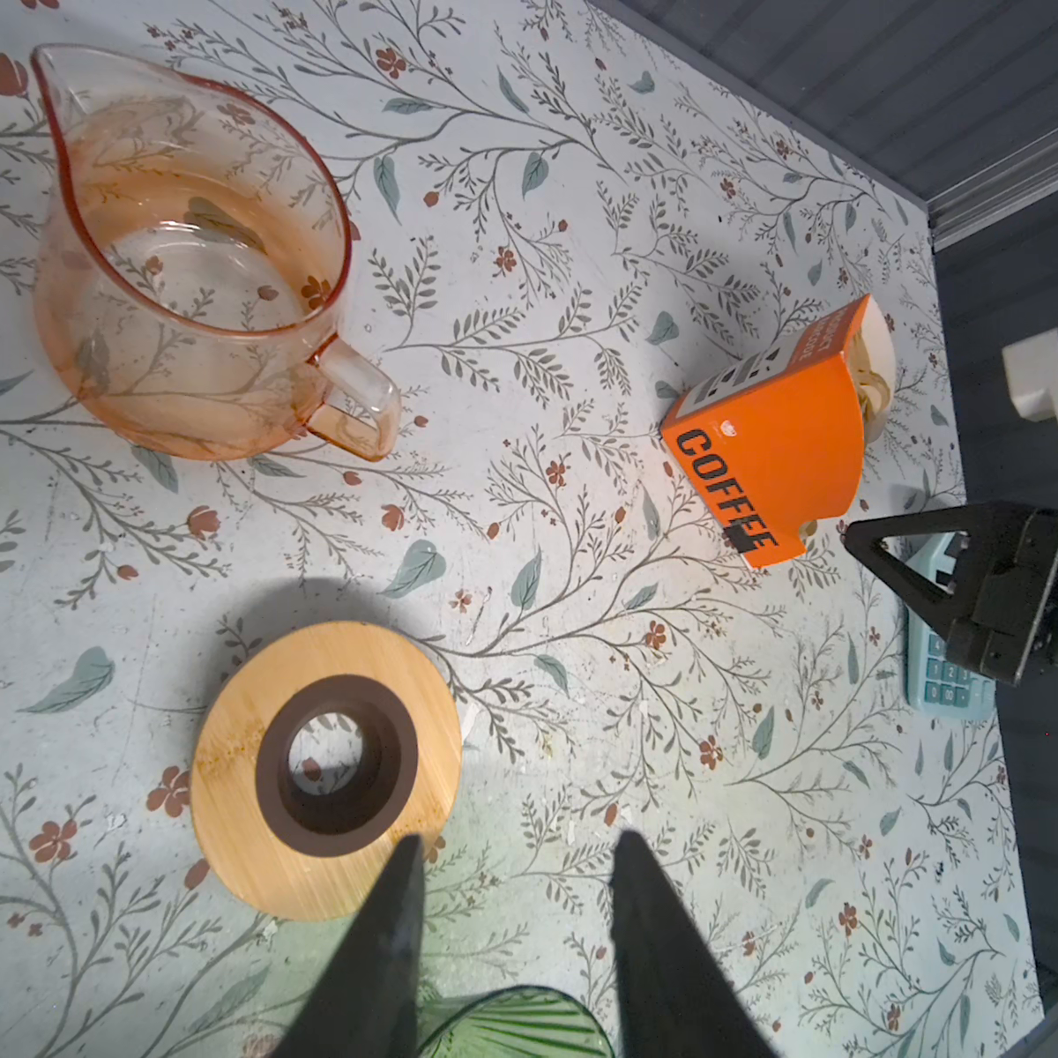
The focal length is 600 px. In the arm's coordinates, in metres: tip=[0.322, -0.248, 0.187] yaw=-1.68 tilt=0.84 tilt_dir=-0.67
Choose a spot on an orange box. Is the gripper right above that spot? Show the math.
Orange box: at (766, 431)
Spot straight below the gripper: (292, 751)
Offset right in the image ≈ 0.217 m
Offset up in the image ≈ 0.146 m
Image right, in the arm's axes = (cos(yaw), sin(yaw)) = (cos(-1.68), sin(-1.68)) = (-0.109, -0.994)
Image up, in the arm's axes = (-sin(yaw), cos(yaw)) = (0.994, -0.109)
Move = offset right × image right + offset up × image up = 0.217 × (-0.109, -0.994) + 0.146 × (0.994, -0.109) = (0.121, -0.232) m
New position = tip + move = (0.322, -0.248) + (0.121, -0.232) = (0.443, -0.480) m
Length of the move = √(0.121² + (-0.232)²) = 0.262 m
Lined up (within 0.02 m)? 0.262 ≥ 0.02, so no
